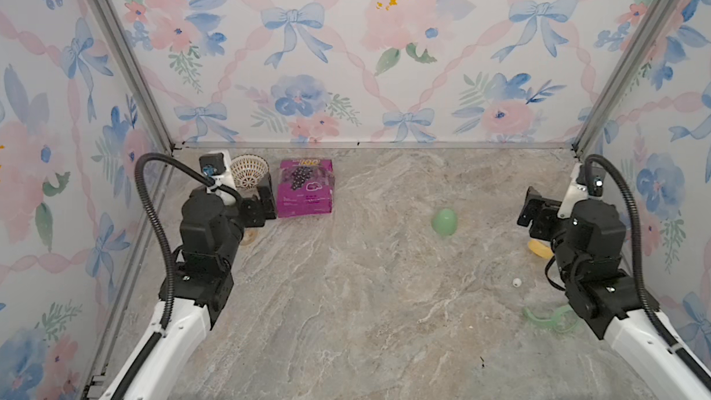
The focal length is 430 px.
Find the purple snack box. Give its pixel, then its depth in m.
(305, 186), 1.057 m
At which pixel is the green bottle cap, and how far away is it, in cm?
(445, 221), 104.4 cm
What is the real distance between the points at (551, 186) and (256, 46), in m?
0.84
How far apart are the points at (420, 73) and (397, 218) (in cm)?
37.2
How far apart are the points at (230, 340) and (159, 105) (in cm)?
66.3
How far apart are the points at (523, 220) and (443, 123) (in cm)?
53.7
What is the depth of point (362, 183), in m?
1.16
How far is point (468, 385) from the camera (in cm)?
83.4
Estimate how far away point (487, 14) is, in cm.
98.1
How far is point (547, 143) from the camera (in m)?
1.28
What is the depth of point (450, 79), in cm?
111.4
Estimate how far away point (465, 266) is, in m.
1.00
